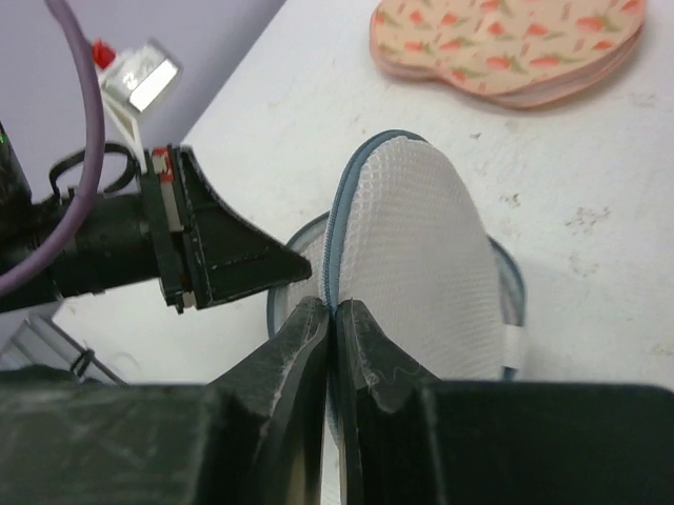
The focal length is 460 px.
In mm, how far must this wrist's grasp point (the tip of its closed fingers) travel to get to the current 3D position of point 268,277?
170

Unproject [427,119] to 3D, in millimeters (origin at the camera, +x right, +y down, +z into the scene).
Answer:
(106, -157, 536)

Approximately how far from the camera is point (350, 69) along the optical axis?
64.0 centimetres

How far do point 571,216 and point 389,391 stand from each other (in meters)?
0.399

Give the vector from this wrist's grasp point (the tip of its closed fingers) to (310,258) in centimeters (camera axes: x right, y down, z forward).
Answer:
(-1.8, -1.4, 18.3)

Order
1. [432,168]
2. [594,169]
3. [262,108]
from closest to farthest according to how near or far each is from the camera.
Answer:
[432,168] → [594,169] → [262,108]

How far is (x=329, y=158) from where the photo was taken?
57.2 cm

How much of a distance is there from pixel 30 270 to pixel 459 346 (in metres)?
0.207

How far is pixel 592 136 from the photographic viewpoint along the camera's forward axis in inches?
17.33

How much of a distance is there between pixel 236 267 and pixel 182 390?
0.270 meters

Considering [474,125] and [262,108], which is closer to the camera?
[474,125]

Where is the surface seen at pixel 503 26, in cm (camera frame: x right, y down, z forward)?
(19.1, -25.8, 51.6)

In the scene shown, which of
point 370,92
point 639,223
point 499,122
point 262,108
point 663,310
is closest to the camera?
point 663,310

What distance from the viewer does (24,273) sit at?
221 millimetres

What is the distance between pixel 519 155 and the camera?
18.22 inches

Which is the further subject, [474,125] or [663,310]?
[474,125]

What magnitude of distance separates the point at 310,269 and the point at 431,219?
157 mm

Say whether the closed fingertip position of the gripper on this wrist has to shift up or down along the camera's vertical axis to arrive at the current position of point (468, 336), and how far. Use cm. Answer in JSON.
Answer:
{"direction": "down", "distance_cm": 2.1}

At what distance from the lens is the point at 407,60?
556 mm

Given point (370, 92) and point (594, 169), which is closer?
point (594, 169)

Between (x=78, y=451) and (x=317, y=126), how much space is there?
60.6cm

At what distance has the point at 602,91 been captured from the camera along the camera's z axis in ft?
1.507

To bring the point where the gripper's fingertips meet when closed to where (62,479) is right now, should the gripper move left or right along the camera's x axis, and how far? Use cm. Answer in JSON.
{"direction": "left", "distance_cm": 1.6}

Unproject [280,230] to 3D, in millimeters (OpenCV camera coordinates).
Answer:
(-67, -26, 545)

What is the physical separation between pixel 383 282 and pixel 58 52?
2.085 feet

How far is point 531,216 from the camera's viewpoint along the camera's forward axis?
0.427 meters

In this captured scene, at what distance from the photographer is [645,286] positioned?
1.177ft
